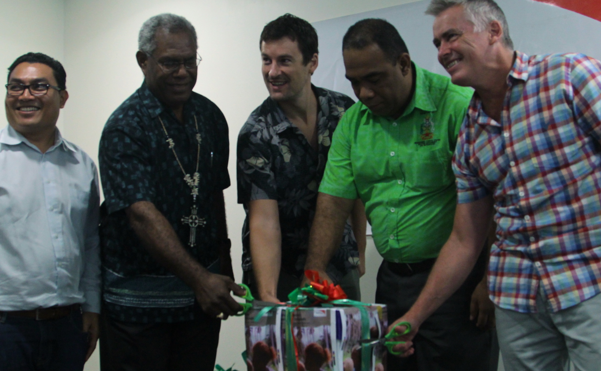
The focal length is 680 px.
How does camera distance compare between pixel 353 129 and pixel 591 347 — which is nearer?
pixel 591 347

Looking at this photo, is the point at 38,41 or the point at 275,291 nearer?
the point at 275,291

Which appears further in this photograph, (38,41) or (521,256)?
(38,41)

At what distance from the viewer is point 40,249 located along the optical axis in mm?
2286

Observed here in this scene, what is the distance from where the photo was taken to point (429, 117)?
78.6 inches

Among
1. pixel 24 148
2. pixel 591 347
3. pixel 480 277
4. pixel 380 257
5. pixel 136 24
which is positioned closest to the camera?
pixel 591 347

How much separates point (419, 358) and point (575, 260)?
554mm

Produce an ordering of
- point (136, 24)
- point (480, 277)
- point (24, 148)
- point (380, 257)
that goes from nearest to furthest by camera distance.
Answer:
point (480, 277) → point (24, 148) → point (380, 257) → point (136, 24)

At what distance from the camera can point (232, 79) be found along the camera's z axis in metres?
3.56

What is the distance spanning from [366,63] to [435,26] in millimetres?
227

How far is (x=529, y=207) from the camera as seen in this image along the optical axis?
169 cm

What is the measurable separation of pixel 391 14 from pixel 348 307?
1.74 m

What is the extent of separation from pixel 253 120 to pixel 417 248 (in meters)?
0.74

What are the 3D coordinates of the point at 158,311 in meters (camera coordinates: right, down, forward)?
(-0.46, 0.41, 2.21)

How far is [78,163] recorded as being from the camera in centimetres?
249

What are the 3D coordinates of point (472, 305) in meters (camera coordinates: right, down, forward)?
(0.49, 0.34, 1.90)

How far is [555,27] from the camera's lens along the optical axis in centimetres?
258

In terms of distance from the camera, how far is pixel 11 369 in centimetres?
217

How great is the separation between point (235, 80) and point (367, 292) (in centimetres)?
132

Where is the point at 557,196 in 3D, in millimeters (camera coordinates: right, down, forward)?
(635, 26, 1648)

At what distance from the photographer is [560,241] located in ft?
5.37

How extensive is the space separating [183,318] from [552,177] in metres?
1.26

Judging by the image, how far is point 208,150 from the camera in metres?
2.37
